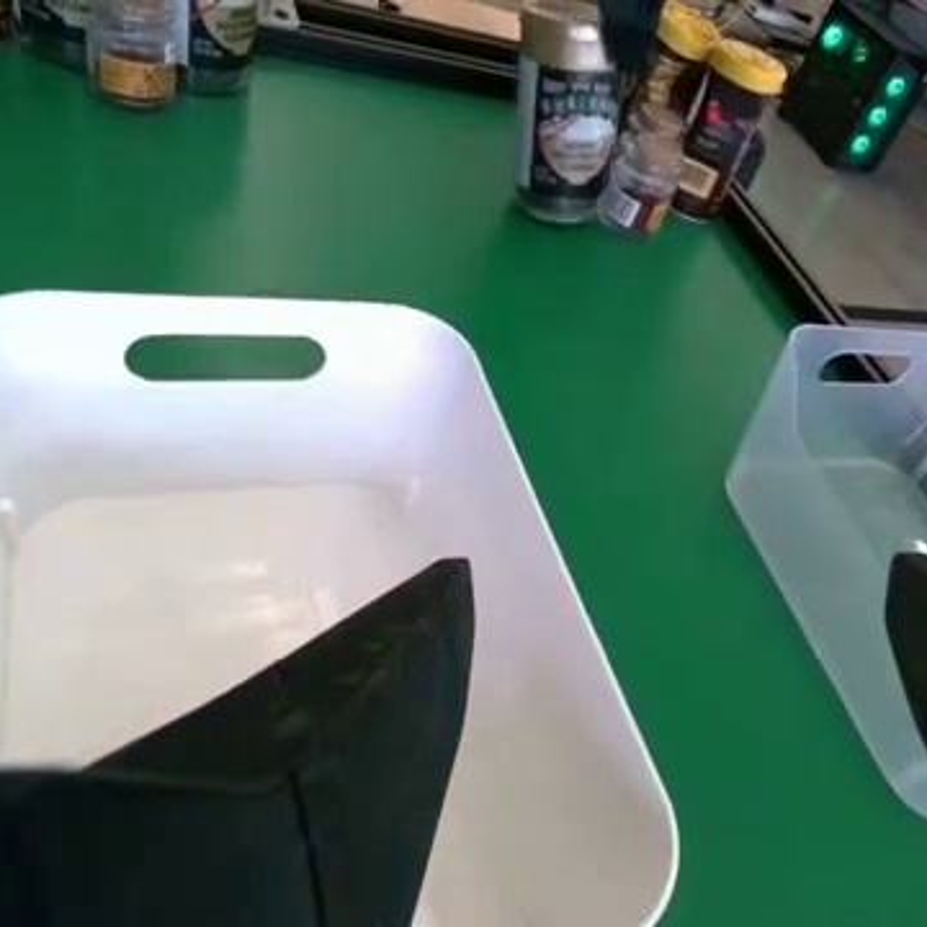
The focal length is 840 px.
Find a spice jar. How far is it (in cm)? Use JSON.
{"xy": [634, 204], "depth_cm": 51.2}
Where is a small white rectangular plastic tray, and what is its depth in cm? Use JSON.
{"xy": [194, 513], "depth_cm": 28.1}
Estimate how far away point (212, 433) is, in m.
0.269
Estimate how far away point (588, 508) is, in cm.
35.5
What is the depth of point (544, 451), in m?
0.368
